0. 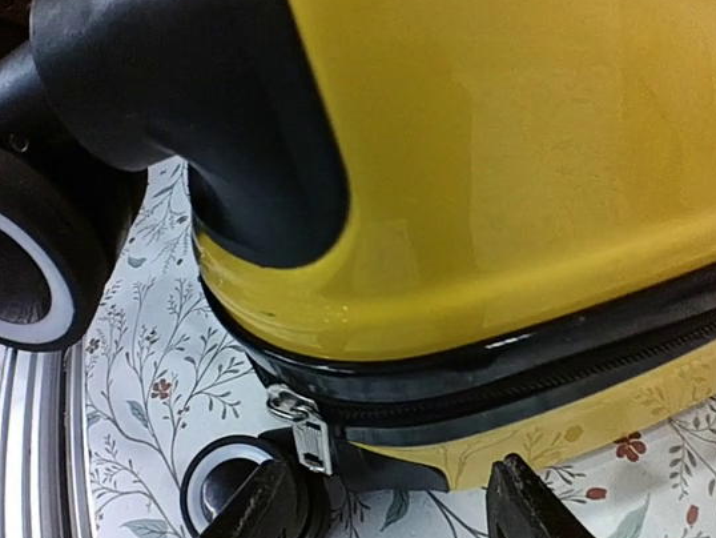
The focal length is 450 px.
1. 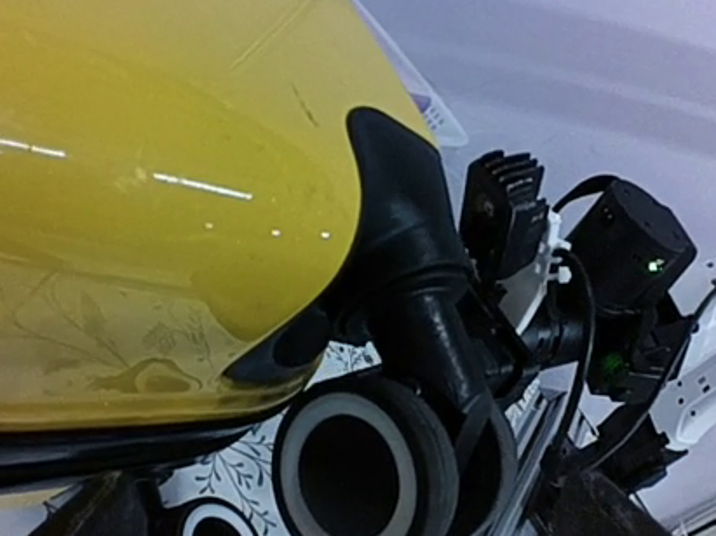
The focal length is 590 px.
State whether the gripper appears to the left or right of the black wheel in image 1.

Left

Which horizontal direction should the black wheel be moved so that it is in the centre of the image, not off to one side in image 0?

Right

